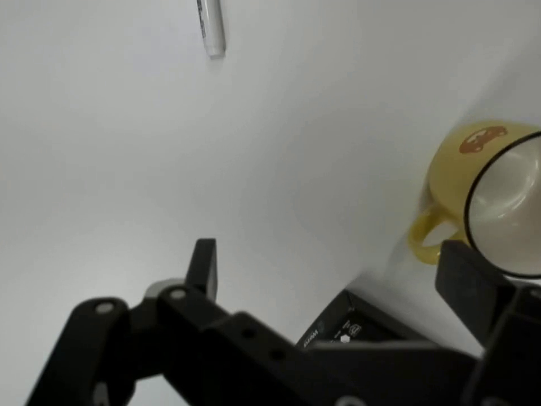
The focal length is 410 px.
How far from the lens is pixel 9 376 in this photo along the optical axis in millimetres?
412

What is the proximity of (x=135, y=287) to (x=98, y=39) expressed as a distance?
0.215 m

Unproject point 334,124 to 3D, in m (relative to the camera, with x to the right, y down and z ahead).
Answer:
(0.051, -0.062, 0.331)

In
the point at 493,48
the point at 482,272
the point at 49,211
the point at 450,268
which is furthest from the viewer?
the point at 49,211

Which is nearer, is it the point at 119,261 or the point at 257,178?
the point at 257,178

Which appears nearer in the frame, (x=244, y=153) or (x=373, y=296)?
(x=244, y=153)

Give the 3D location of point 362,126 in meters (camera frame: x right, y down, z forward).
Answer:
(0.073, -0.061, 0.331)

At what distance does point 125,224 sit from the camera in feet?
1.179

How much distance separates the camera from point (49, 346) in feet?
1.314

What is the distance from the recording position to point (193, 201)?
0.352 m

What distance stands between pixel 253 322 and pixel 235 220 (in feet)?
0.866

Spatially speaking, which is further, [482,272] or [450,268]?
[450,268]

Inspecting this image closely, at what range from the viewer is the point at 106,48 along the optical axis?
313 mm

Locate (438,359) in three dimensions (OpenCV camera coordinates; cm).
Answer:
(3.8, 3.5, 9.4)

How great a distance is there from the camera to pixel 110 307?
106mm

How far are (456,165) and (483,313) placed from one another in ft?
0.593

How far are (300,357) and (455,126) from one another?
0.973ft

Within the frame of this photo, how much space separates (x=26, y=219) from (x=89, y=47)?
0.528ft

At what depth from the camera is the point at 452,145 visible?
12.28 inches

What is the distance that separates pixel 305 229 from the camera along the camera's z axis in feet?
1.180

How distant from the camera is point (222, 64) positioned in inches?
12.50

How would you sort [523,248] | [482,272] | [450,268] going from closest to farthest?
1. [482,272]
2. [450,268]
3. [523,248]

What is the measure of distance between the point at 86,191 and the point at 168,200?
7.1 centimetres
